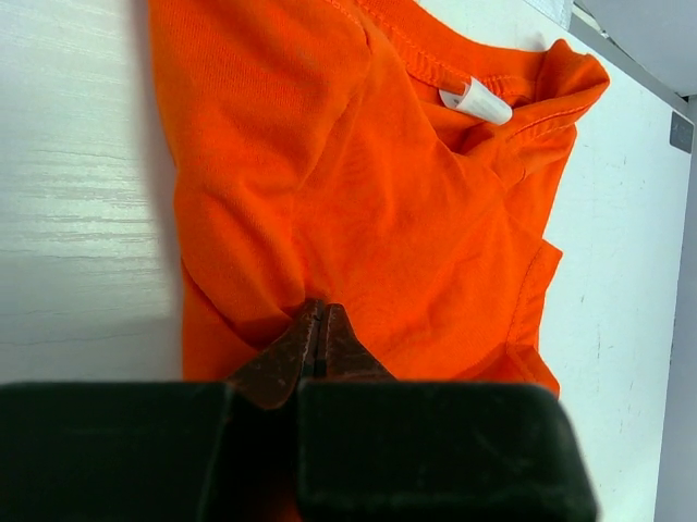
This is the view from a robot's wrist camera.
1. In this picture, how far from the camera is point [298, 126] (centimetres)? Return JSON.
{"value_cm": 12}
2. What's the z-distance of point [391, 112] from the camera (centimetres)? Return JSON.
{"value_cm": 15}
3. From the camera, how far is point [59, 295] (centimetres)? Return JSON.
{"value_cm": 10}
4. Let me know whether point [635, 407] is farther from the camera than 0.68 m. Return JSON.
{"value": false}
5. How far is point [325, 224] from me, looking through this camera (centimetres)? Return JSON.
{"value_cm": 14}
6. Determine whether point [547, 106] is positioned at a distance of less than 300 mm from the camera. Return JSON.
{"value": true}
